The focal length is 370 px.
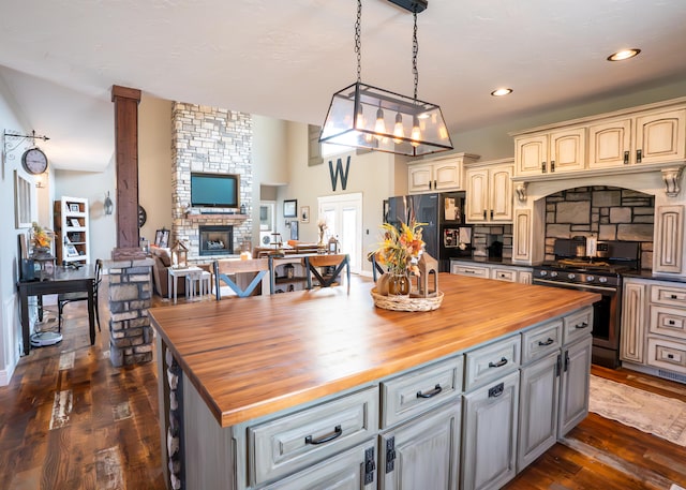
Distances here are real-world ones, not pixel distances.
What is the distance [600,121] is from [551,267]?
1.49 meters

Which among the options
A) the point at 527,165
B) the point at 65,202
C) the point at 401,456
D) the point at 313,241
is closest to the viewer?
the point at 401,456

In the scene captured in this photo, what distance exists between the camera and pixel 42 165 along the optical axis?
14.5ft

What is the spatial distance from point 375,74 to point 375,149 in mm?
994

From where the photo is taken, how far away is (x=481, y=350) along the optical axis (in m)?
1.66

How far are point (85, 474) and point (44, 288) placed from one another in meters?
2.47

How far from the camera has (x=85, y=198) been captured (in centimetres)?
847

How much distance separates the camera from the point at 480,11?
2223 mm

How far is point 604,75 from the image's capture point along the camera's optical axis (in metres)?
3.27

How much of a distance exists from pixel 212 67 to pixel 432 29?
1.75m

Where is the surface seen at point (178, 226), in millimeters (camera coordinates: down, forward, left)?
(-447, 9062, 4036)

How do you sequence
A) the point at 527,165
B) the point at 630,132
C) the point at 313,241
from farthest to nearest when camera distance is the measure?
1. the point at 313,241
2. the point at 527,165
3. the point at 630,132

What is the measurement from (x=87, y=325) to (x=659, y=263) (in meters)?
6.42

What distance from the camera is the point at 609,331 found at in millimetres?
3455

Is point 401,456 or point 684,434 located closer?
point 401,456

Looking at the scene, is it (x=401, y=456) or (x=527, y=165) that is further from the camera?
(x=527, y=165)

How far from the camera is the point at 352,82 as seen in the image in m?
3.40

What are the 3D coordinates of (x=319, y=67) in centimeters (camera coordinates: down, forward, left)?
(-147, 306, 19)

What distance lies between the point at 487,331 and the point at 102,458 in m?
2.28

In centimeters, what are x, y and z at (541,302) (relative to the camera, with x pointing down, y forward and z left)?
(34, 217, -117)

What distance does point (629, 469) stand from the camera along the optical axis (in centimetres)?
210

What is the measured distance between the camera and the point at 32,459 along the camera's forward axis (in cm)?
213

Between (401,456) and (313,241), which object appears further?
(313,241)
